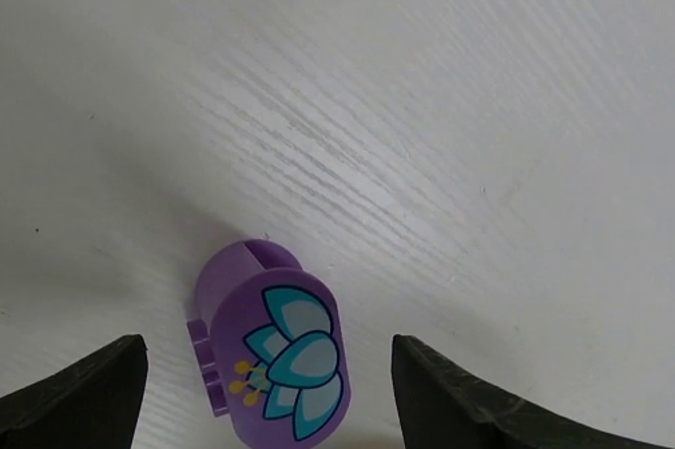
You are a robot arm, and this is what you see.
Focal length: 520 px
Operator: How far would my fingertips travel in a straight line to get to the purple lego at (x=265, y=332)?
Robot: roughly 0.5 cm
